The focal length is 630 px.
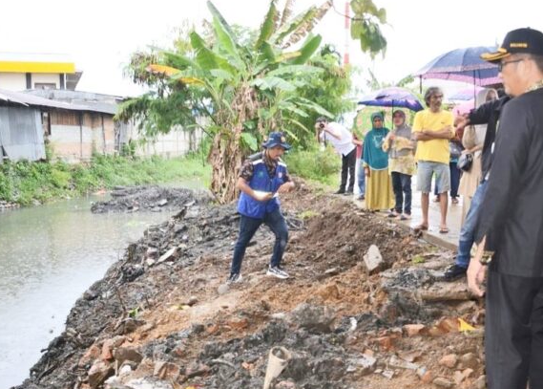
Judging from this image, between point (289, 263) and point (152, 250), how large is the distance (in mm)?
3346

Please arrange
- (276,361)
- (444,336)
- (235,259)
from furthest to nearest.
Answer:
(235,259)
(444,336)
(276,361)

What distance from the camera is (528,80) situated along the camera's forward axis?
2900 millimetres

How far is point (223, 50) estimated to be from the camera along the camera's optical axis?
47.2ft

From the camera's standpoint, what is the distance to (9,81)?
3841 cm

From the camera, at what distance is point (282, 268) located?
824 cm

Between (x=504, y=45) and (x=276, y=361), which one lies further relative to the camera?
(x=276, y=361)

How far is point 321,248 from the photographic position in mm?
8966

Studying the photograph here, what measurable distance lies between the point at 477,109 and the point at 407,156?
11.9ft

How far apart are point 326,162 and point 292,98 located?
12.3 feet

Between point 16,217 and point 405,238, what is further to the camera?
point 16,217

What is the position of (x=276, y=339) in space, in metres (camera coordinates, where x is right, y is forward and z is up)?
(0.04, 4.88, -1.12)

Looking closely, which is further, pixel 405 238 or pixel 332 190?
pixel 332 190

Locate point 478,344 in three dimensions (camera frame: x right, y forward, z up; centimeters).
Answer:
(143, 428, -103)

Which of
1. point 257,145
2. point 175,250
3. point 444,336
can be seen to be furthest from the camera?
point 257,145

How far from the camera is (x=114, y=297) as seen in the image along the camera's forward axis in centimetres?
882

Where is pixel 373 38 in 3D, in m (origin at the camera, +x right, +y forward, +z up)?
(0.50, 3.12, 0.77)

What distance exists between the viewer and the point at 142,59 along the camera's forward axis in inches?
694

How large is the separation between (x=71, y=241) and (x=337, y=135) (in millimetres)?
7252

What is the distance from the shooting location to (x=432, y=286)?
535 cm

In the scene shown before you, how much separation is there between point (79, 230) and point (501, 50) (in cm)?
1506

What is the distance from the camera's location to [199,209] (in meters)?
14.6

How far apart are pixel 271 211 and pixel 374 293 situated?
209 centimetres
